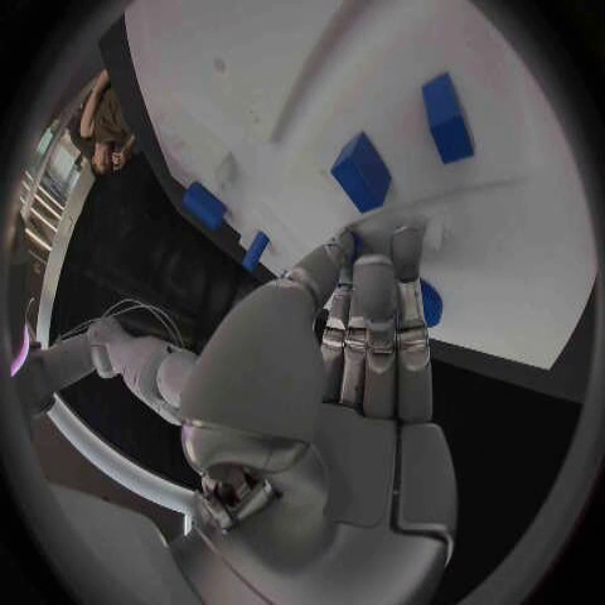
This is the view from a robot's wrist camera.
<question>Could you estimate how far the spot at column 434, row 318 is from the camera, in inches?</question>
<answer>It's roughly 4.5 in from the lens.</answer>
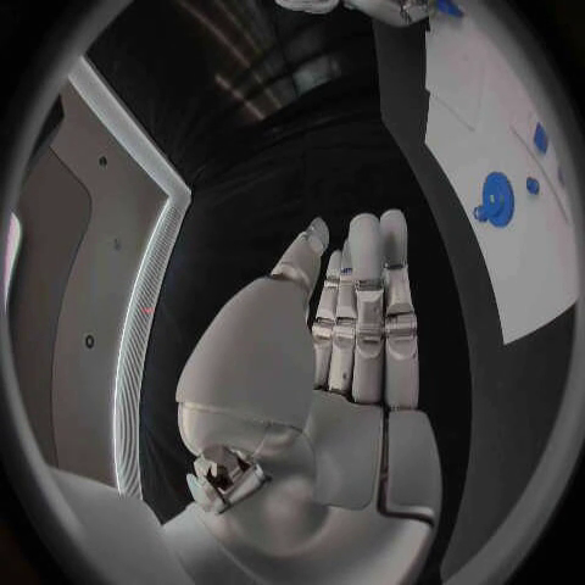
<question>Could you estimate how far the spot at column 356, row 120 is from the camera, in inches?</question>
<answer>It's roughly 33.3 in from the lens.</answer>
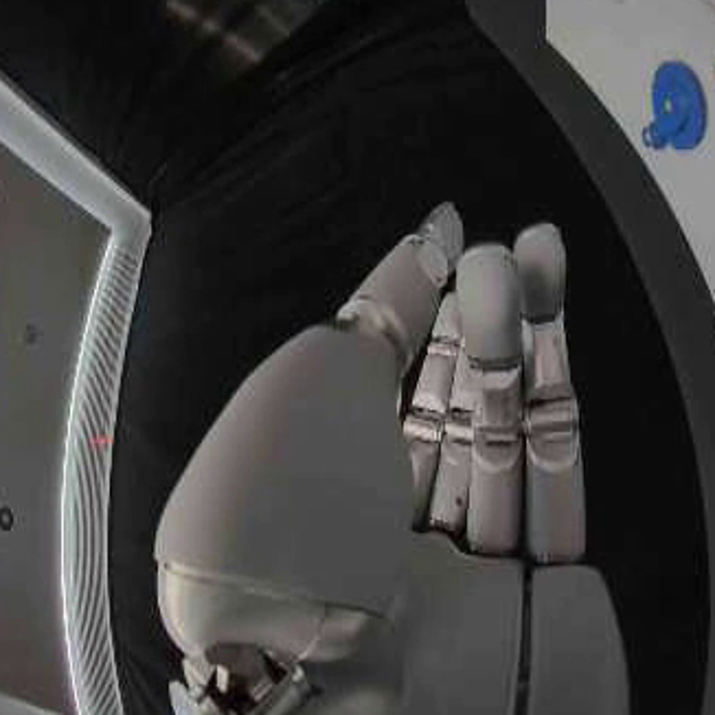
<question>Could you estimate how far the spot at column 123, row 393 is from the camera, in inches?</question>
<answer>It's roughly 45.7 in from the lens.</answer>
